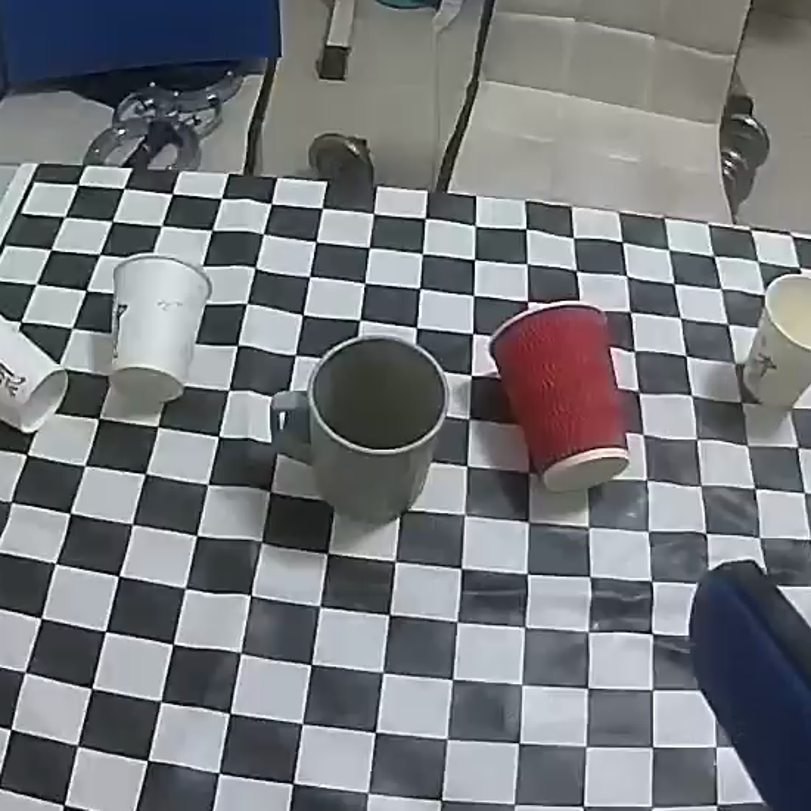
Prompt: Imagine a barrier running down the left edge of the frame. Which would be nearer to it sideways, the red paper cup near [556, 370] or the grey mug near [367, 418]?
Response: the grey mug

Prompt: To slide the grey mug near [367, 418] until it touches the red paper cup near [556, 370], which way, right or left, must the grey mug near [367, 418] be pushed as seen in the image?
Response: right

